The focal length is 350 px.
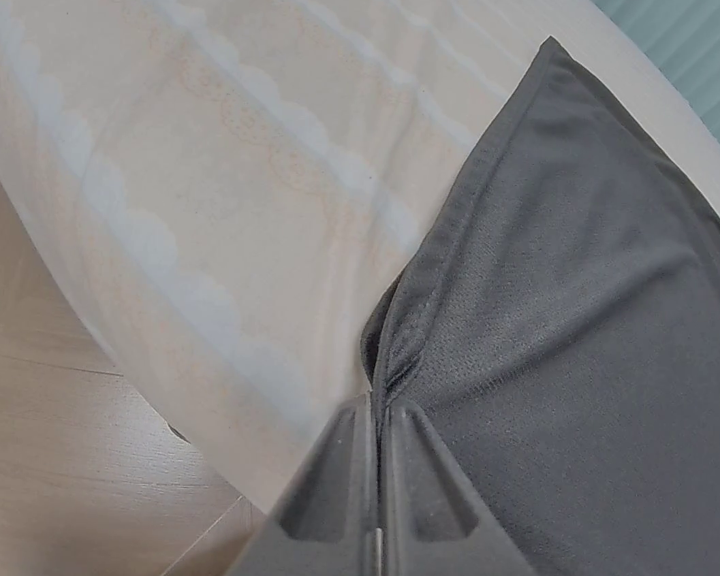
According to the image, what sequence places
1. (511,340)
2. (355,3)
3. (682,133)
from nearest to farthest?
(511,340), (355,3), (682,133)

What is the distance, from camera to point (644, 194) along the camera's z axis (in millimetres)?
237

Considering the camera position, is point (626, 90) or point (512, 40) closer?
point (512, 40)

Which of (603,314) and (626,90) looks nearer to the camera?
(603,314)

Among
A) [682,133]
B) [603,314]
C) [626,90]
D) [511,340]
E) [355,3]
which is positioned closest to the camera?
[511,340]

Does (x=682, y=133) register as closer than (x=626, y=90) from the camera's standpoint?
No

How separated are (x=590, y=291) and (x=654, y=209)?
6.41 inches

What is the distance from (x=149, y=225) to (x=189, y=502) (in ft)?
1.555

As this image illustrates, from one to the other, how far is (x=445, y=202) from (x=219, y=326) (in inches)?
4.10

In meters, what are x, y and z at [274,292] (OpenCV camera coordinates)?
(-0.027, 0.002, 0.113)

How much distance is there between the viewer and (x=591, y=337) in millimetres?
156

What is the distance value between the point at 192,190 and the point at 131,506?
49.1 centimetres

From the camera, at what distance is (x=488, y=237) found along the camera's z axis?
149 mm

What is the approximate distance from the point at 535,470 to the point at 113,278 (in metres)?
0.166

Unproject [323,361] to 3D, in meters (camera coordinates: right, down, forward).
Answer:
(-0.011, 0.023, 0.112)

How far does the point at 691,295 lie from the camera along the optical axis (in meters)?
0.213

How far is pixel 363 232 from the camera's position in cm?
13.1

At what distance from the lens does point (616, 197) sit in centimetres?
21.5

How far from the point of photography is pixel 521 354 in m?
0.134

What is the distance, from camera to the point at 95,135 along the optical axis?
0.105m

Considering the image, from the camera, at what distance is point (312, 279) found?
11.9 centimetres

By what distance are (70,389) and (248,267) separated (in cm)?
47.7

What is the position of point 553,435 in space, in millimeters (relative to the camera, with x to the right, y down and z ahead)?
(76, 62, 128)
